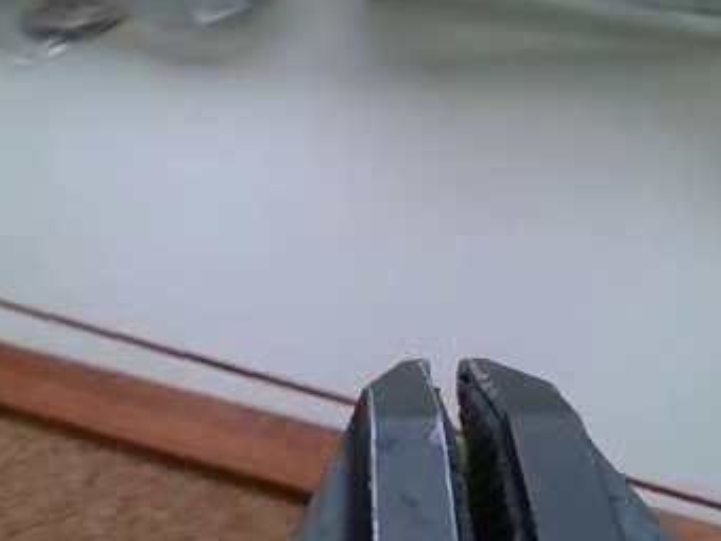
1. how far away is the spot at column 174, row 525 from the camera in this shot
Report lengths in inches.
It's about 6 in away.
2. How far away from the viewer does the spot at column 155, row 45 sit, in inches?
That's 13 in.
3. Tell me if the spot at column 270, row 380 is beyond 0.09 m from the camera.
Yes.
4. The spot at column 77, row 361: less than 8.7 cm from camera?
No.
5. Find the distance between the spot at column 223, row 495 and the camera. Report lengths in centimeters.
About 17 cm from the camera.
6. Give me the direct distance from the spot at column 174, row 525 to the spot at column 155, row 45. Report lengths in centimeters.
~22 cm
